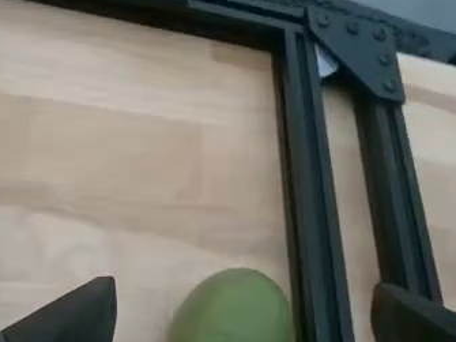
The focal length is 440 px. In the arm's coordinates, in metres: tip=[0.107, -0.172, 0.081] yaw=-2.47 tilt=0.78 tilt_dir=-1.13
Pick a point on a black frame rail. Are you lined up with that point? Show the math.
Black frame rail: pixel (316, 247)
Spot straight below the gripper: (200, 331)
Offset right in the picture ≈ 0.062 m
Offset up in the picture ≈ 0.046 m
Picture right, in the arm's axes = (cos(yaw), sin(yaw)) = (cos(-2.47), sin(-2.47)) = (-0.783, -0.622)
Picture up, in the arm's axes = (-sin(yaw), cos(yaw)) = (0.622, -0.783)
Move = offset right × picture right + offset up × picture up = 0.062 × (-0.783, -0.622) + 0.046 × (0.622, -0.783) = (-0.020, -0.075) m
Goal = tip + move = (0.107, -0.172) + (-0.020, -0.075) = (0.087, -0.247) m
Length of the move = √((-0.020)² + (-0.075)²) = 0.078 m
Lined up (within 0.02 m)? 0.078 ≥ 0.02, so no
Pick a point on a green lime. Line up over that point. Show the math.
Green lime: pixel (230, 338)
Spot straight below the gripper: (200, 331)
Offset right in the picture ≈ 0.011 m
Offset up in the picture ≈ -0.002 m
Picture right, in the arm's axes = (cos(yaw), sin(yaw)) = (cos(-2.47), sin(-2.47)) = (-0.783, -0.622)
Picture up, in the arm's axes = (-sin(yaw), cos(yaw)) = (0.622, -0.783)
Move = offset right × picture right + offset up × picture up = 0.011 × (-0.783, -0.622) + (-0.002) × (0.622, -0.783) = (-0.010, -0.005) m
Goal = tip + move = (0.107, -0.172) + (-0.010, -0.005) = (0.097, -0.177) m
Length of the move = √((-0.010)² + (-0.005)²) = 0.011 m
Lined up before moving (within 0.02 m)? 0.011 < 0.02, so yes
